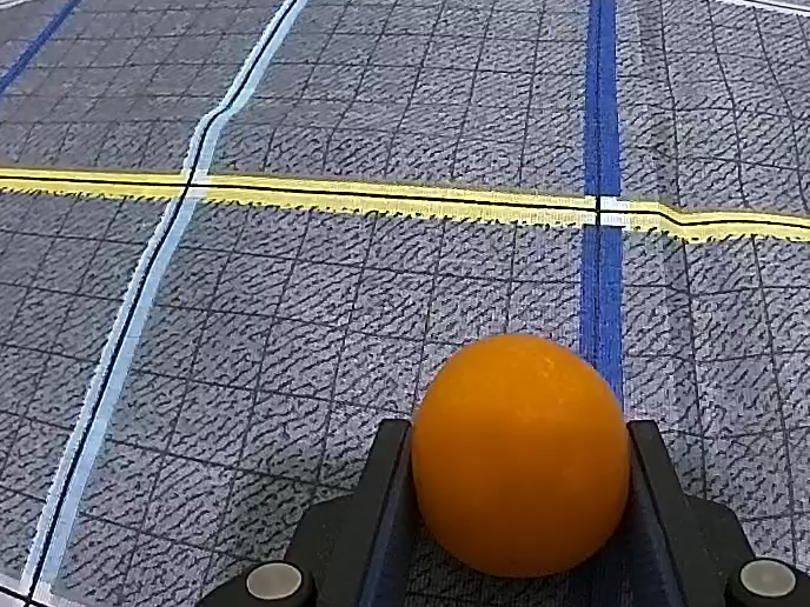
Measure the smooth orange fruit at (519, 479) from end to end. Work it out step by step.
Actual size ≈ 3.6 cm
Edge pixels: (519, 335), (519, 575)
Size in pixels = 575 − 335 = 240 px
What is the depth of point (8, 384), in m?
0.135
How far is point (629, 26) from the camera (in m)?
0.216
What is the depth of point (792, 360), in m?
0.139
